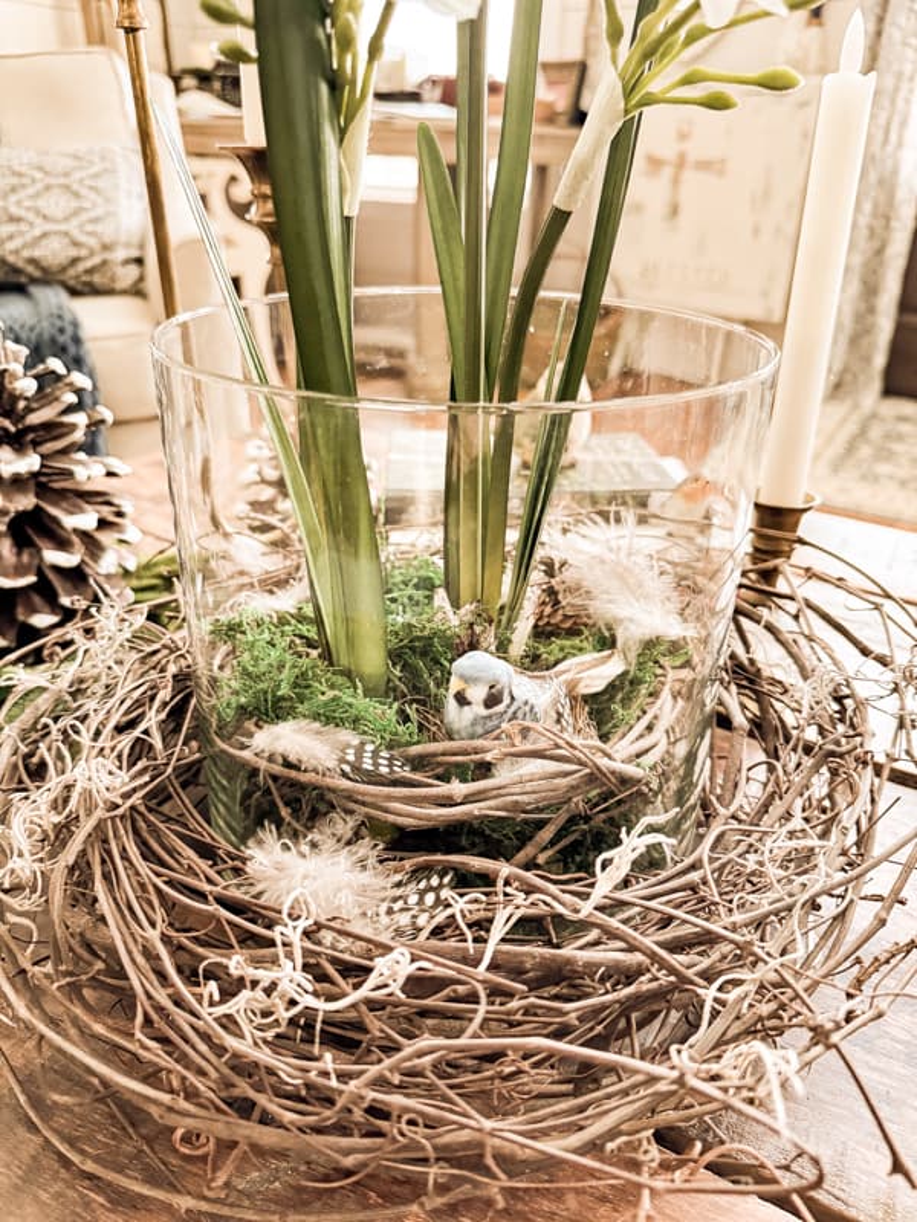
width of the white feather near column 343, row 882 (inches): 1.4
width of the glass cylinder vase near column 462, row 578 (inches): 7.1
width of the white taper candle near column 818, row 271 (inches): 0.8
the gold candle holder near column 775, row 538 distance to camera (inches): 24.2
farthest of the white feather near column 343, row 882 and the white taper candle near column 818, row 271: white taper candle
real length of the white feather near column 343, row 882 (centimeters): 6.1
